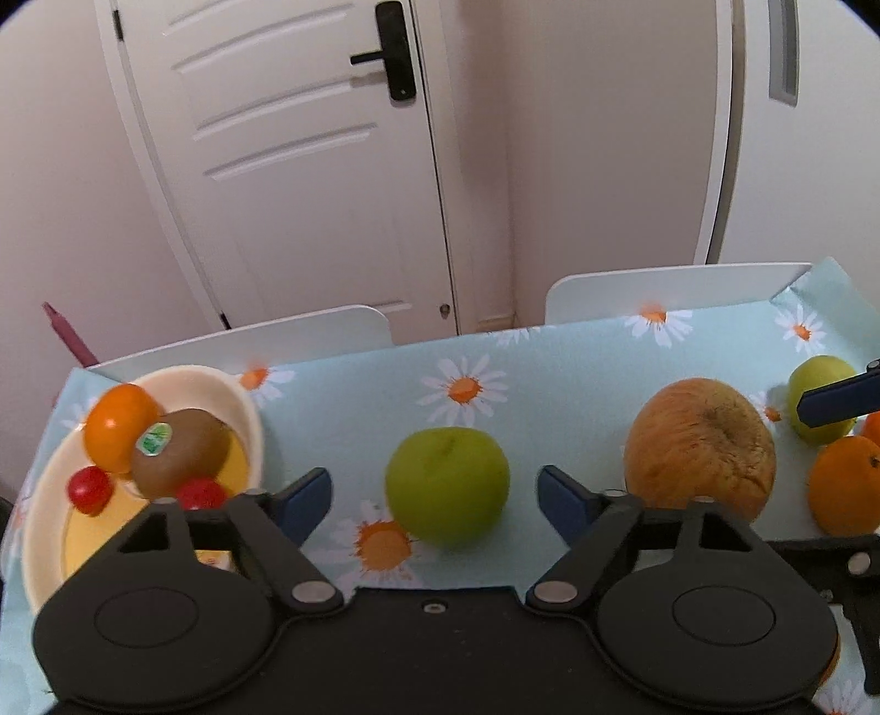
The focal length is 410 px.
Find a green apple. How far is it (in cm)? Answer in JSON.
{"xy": [446, 484], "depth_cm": 14.2}
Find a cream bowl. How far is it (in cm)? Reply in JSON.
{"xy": [241, 407], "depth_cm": 21.1}
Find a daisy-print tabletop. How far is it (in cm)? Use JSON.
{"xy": [577, 352], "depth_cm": 25.1}
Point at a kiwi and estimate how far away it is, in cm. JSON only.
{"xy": [184, 460], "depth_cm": 18.6}
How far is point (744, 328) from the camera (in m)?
0.25
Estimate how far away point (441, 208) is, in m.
1.07
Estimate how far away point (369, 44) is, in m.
0.73
